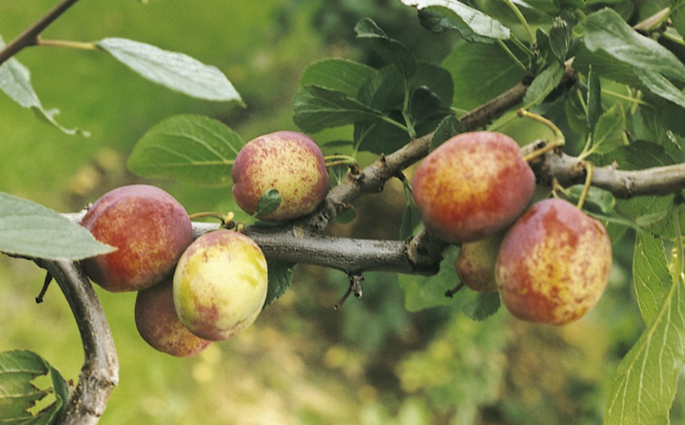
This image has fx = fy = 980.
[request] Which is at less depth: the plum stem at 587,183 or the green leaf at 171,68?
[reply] the plum stem
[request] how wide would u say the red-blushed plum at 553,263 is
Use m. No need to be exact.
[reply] approximately 0.04 m
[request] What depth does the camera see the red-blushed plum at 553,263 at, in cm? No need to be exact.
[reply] approximately 32 cm
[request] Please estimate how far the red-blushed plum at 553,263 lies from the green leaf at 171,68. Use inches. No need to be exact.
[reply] approximately 7 in
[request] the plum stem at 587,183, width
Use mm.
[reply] approximately 2 mm
